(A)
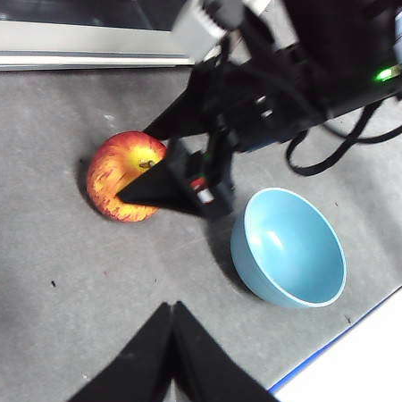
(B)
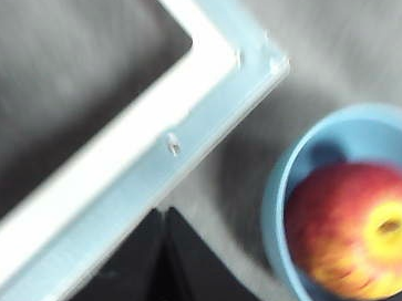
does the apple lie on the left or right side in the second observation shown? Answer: Right
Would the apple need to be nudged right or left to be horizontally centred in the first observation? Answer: Right
